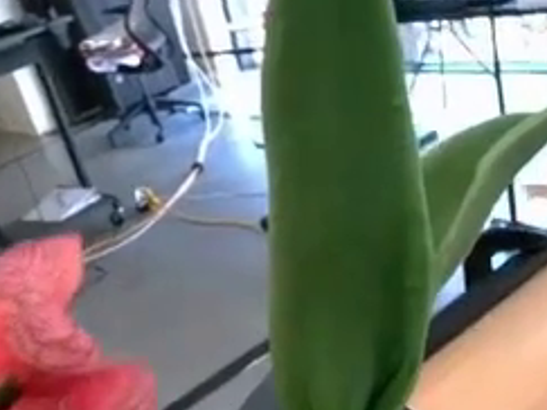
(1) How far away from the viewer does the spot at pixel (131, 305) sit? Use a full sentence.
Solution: From the viewpoint of this photo, the spot at pixel (131, 305) is 9.0 feet away.
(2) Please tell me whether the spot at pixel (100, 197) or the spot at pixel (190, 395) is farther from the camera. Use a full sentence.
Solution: Given the spot at pixel (100, 197) and the spot at pixel (190, 395), the farther one from the lens is the spot at pixel (100, 197).
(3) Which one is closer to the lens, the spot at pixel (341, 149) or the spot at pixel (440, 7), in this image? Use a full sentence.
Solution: Of the spot at pixel (341, 149) and the spot at pixel (440, 7), the one in front from the camera's view is the spot at pixel (341, 149).
